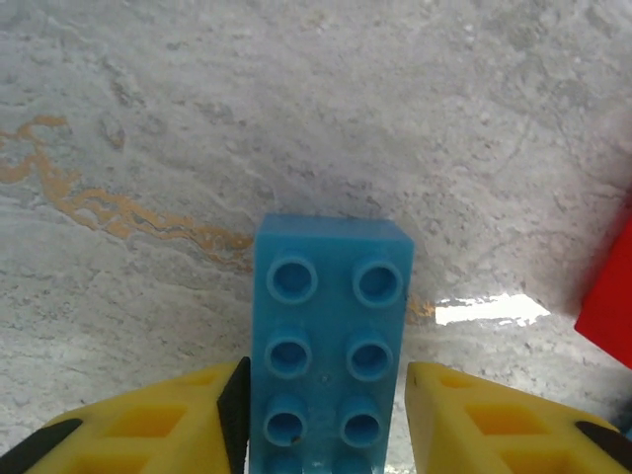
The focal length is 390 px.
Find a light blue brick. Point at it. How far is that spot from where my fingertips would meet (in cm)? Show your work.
Where the fingertips would meet: pixel (326, 383), depth ≈ 9.3 cm
Light blue brick: pixel (332, 276), depth ≈ 7.8 cm
Forward = object depth − fingertip depth = 7.8 − 9.3 = -1.5 cm
Right of the fingertips ≈ 0.1 cm
Down from the fingertips ≈ -2.7 cm
Distance = √(forward² + right² + down²) = √((-1.5)² + 0.1² + (-2.7)²) = 3.1 cm
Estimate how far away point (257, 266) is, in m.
0.08
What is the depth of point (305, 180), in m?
0.09
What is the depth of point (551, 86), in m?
0.09
